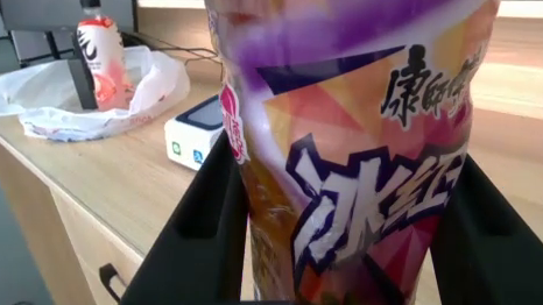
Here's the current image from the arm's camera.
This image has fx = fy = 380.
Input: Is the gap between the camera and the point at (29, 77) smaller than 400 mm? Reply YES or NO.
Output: NO.
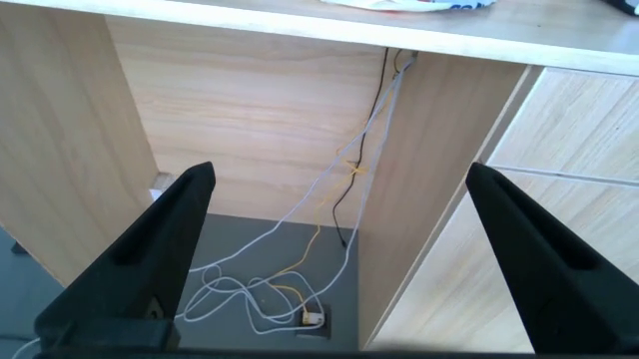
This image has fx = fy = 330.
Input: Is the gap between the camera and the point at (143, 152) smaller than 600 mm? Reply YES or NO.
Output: NO.
